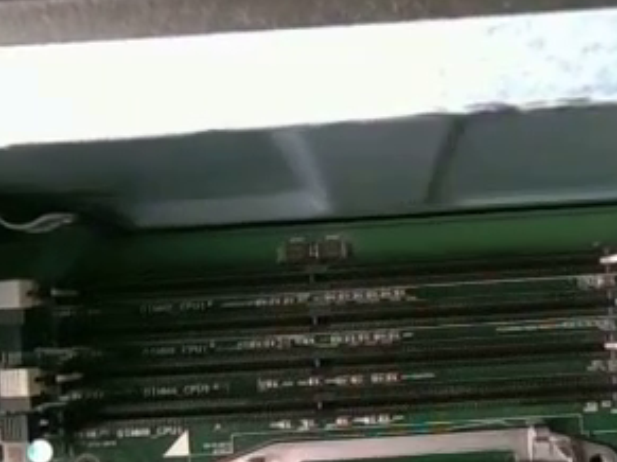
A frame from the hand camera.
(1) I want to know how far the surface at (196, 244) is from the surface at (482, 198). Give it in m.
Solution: 0.071 m
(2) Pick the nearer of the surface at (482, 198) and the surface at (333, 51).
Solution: The surface at (333, 51)
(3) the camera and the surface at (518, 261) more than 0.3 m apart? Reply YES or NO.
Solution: NO
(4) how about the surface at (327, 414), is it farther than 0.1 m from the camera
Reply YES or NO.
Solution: YES
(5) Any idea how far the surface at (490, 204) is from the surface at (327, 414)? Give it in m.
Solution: 0.064 m
